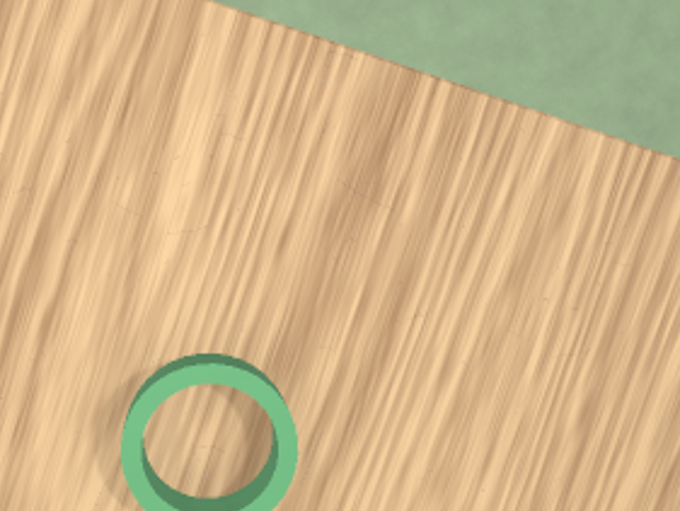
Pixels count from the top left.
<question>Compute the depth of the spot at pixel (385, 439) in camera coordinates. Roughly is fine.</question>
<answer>0.44 metres</answer>
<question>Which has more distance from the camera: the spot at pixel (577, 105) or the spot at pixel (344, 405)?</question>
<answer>the spot at pixel (577, 105)</answer>
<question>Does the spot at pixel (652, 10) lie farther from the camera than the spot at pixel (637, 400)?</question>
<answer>yes</answer>
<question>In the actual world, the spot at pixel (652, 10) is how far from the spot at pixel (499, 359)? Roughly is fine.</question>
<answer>1.24 metres</answer>
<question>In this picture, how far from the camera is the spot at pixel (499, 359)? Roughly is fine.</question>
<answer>0.45 metres</answer>
